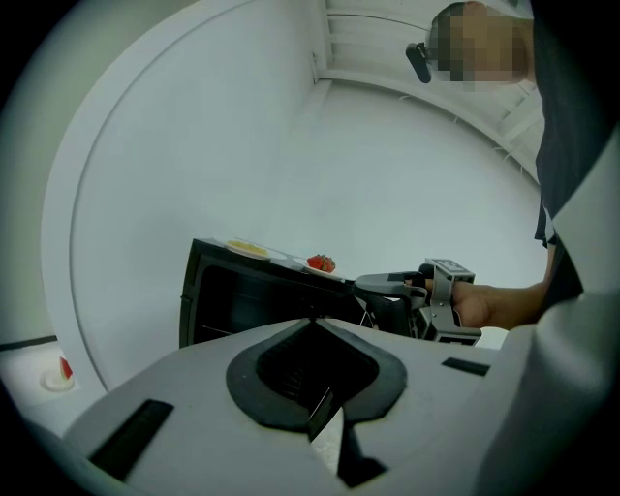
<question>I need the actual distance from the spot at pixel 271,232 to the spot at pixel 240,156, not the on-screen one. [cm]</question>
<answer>49.8</answer>
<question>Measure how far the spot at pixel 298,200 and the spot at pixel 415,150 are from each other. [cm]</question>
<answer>100.7</answer>
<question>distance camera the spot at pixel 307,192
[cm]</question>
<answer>95.9</answer>
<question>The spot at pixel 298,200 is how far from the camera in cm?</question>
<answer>96.1</answer>
